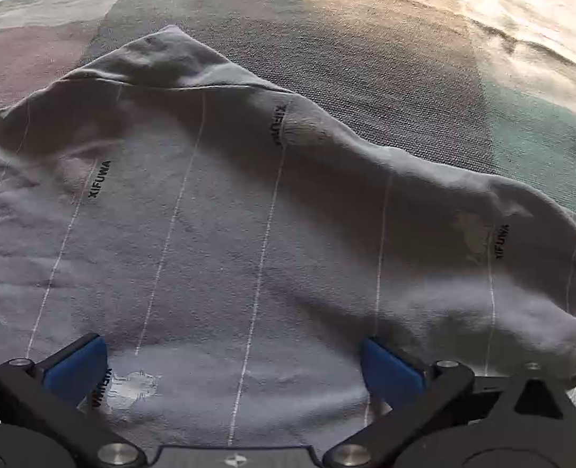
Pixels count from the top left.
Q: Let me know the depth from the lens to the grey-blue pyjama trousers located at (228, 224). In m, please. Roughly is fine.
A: It's about 0.16 m away.
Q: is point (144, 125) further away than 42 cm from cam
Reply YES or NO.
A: NO.
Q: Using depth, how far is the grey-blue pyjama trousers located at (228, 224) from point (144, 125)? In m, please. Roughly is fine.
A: Estimated: 0.07 m.
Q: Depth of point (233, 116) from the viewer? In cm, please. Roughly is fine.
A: About 17 cm from the camera.
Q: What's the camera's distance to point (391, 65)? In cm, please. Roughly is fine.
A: Maybe 21 cm.
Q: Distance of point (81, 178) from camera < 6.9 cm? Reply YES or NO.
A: NO.
